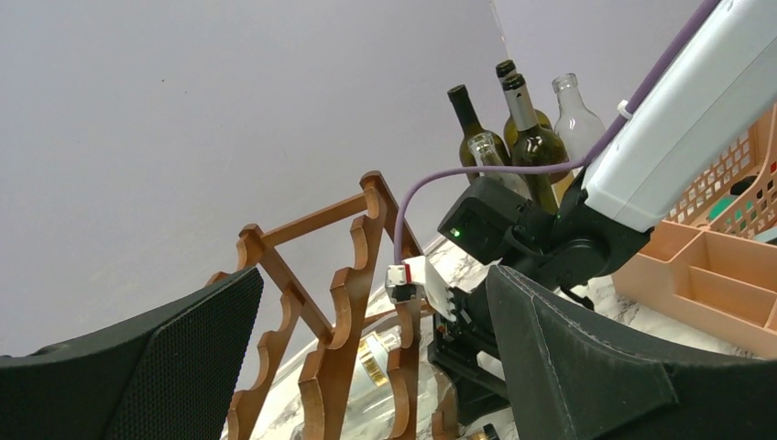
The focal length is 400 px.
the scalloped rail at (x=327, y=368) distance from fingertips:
0.155 m
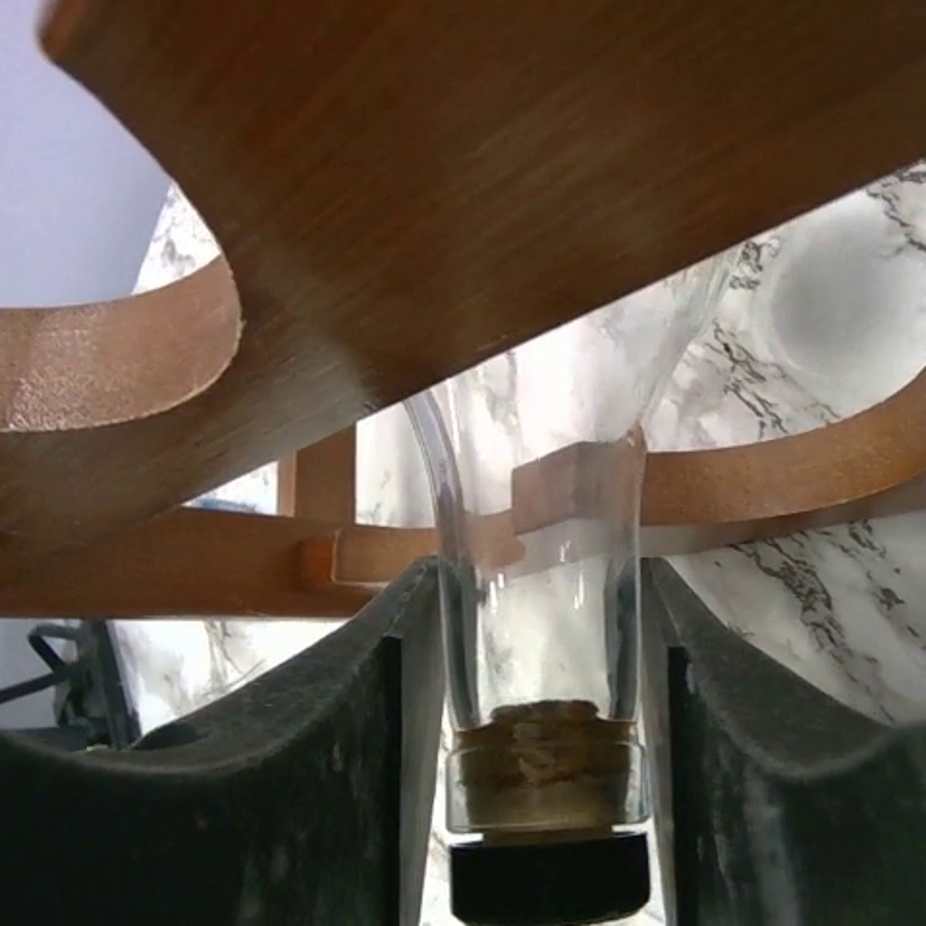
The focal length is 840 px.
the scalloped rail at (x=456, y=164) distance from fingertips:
0.107 m
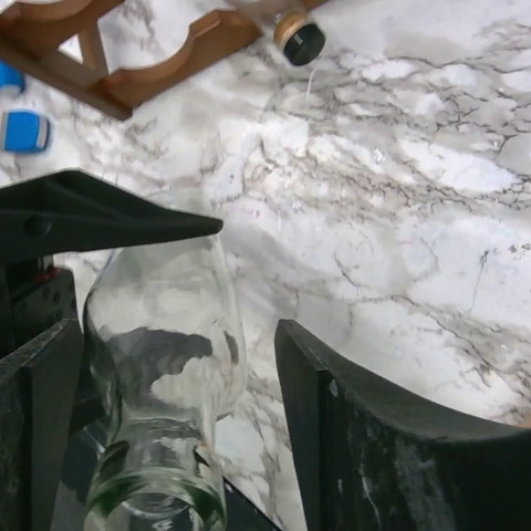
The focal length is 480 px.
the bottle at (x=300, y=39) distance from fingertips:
0.249 m
